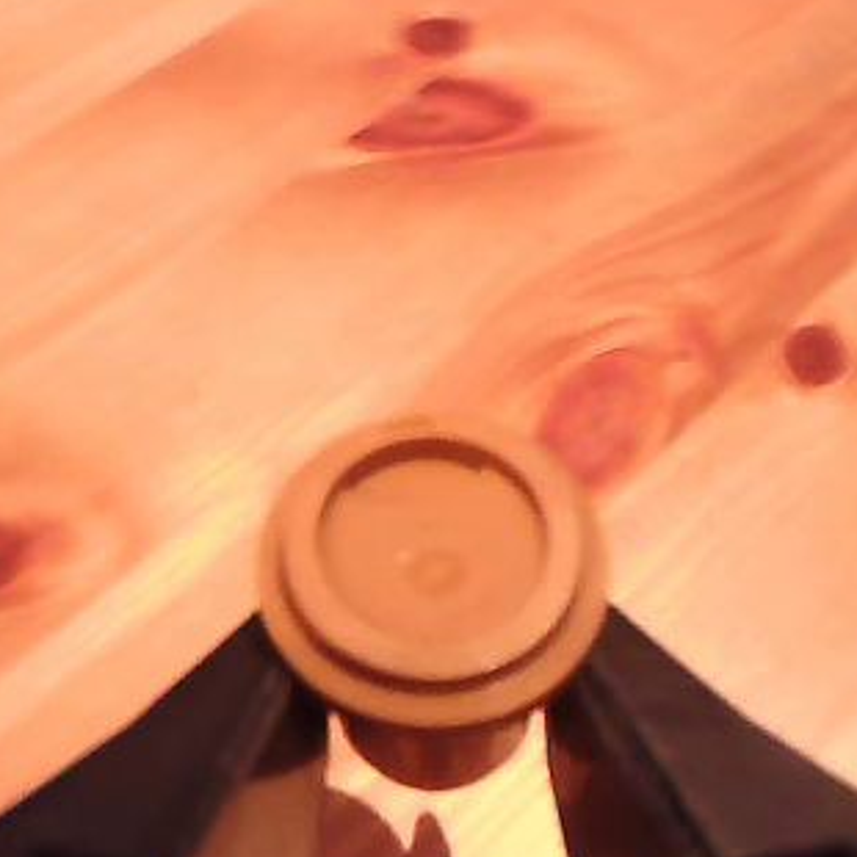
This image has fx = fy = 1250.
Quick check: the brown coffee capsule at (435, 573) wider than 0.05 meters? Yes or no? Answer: no
